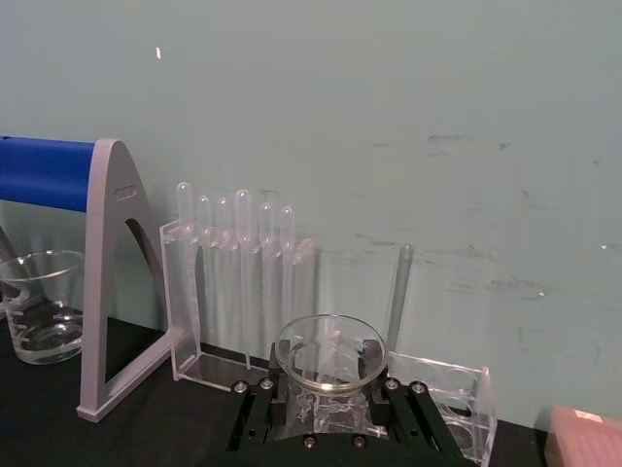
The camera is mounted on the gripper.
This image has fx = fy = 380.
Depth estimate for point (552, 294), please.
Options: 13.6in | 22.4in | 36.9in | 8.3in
13.6in
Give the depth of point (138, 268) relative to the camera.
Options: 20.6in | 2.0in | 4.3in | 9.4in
20.6in
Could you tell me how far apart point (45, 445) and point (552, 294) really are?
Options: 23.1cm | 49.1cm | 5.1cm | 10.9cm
49.1cm
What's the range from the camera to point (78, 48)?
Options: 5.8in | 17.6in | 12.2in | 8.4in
17.6in
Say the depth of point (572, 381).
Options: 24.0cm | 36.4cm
36.4cm
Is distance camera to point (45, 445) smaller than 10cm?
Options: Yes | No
No
